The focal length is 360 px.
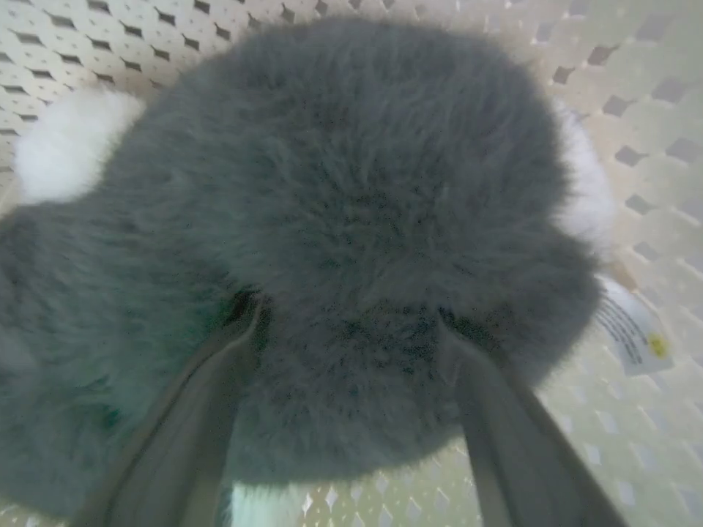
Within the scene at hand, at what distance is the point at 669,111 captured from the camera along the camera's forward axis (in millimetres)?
144

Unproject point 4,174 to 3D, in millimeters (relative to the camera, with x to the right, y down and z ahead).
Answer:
(-168, -43, 165)

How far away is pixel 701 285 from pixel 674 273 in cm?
1.5

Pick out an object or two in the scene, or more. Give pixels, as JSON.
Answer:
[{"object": "plush laundry", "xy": [360, 182]}, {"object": "paper label", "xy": [630, 329]}]

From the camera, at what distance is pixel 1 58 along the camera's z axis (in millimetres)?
118

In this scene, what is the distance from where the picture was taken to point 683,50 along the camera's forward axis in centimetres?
13.3

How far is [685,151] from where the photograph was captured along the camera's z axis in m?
0.151

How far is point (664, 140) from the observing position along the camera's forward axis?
15.0 cm

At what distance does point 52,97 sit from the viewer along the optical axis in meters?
0.147

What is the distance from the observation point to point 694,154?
151 mm

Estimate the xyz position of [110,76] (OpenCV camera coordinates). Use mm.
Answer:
(-101, -78, 145)

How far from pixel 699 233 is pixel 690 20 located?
0.094 m

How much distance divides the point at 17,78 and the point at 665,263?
292 mm

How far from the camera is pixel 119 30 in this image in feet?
0.407
